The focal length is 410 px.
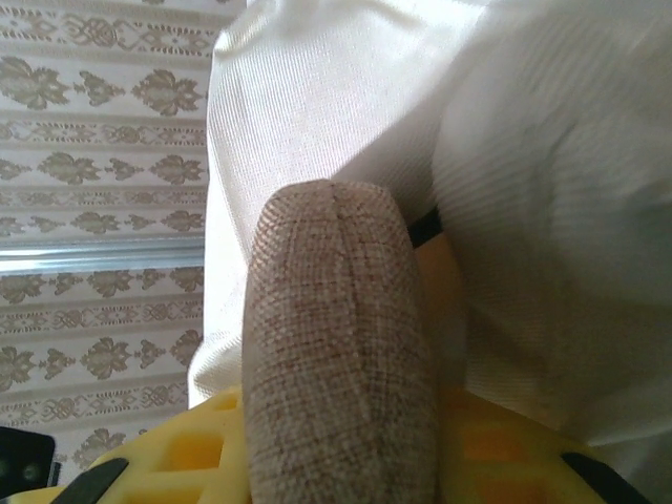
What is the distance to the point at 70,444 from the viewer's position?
599 mm

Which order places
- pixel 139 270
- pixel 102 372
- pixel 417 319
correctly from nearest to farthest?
1. pixel 417 319
2. pixel 102 372
3. pixel 139 270

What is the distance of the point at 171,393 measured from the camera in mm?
664

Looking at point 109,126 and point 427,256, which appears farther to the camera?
point 109,126

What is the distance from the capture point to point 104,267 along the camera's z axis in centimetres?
71.4

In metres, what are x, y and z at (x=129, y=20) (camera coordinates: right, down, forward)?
(-0.194, -0.214, 0.376)

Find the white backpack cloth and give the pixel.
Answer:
[546, 158]

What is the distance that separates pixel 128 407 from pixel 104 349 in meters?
0.105

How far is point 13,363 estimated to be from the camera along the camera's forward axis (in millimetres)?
624

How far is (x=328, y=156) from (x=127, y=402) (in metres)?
0.646

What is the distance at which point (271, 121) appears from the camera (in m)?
0.172

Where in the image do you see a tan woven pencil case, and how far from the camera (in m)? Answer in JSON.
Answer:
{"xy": [336, 316], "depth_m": 0.057}

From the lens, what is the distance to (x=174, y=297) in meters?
0.732

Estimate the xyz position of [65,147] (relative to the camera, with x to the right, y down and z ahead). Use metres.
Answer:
(-0.340, -0.130, 0.505)

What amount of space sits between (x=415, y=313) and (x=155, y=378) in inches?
27.91

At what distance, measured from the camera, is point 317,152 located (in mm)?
161

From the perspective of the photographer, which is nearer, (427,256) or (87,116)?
(427,256)

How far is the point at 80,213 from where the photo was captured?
0.629 meters

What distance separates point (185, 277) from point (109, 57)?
1.399 ft
